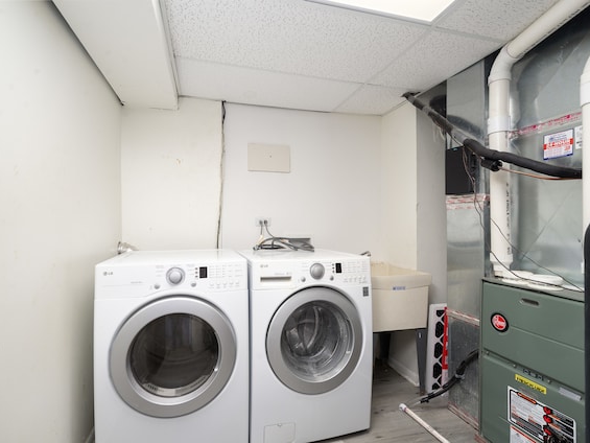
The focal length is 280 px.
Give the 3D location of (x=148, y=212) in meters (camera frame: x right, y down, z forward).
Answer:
(-1.05, -0.06, 1.99)

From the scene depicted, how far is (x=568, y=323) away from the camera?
1.12 m

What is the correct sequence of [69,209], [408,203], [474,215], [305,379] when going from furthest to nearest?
1. [408,203]
2. [474,215]
3. [305,379]
4. [69,209]

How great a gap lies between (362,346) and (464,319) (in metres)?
0.69

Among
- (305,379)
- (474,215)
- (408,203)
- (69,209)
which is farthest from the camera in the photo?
(408,203)

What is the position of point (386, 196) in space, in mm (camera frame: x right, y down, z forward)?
(778, -208, 2468)

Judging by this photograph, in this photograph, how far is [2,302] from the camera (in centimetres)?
79

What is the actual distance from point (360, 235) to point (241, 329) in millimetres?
1442

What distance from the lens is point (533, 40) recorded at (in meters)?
1.35

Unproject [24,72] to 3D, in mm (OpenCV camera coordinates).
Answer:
(-883, -485, 882)

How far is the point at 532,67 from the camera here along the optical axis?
4.94 ft

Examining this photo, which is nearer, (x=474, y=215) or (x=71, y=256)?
(x=71, y=256)

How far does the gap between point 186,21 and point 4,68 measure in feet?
2.46

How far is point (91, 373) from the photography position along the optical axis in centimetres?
142

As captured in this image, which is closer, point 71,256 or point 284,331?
point 71,256

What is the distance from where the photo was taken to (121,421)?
1.18m

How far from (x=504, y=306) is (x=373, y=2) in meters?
1.46

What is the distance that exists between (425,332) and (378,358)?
2.30 feet

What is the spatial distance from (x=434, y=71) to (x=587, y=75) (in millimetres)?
751

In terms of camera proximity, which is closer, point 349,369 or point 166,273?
point 166,273

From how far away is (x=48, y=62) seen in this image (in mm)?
1016

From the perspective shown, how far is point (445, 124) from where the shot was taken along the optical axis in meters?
1.79

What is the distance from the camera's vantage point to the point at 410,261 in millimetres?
2189
